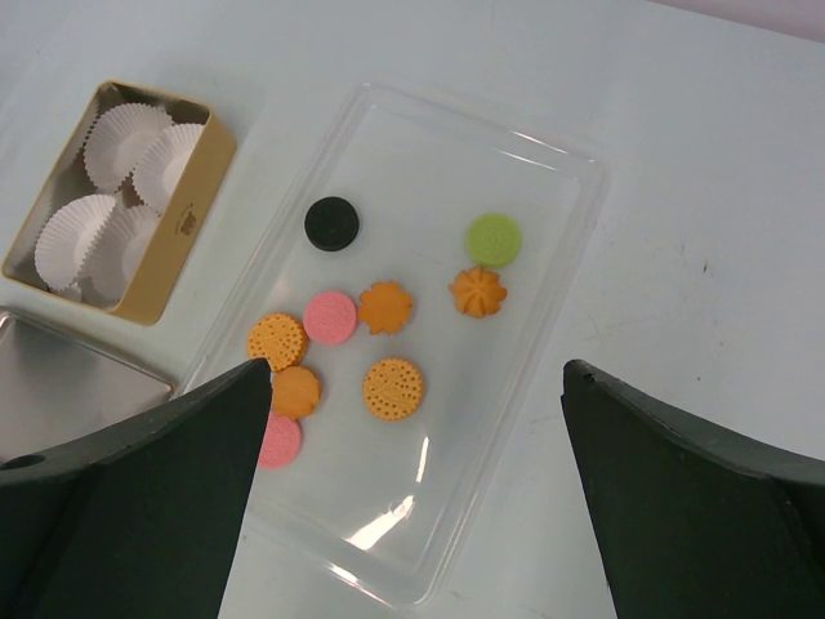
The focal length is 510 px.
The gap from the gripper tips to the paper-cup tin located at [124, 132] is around 44.1 cm.
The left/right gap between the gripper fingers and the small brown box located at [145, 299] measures 21.7 cm left.
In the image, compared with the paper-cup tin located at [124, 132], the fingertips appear lower.
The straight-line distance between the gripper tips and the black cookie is 29.8 cm.
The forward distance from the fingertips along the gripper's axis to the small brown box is 17.9 cm.
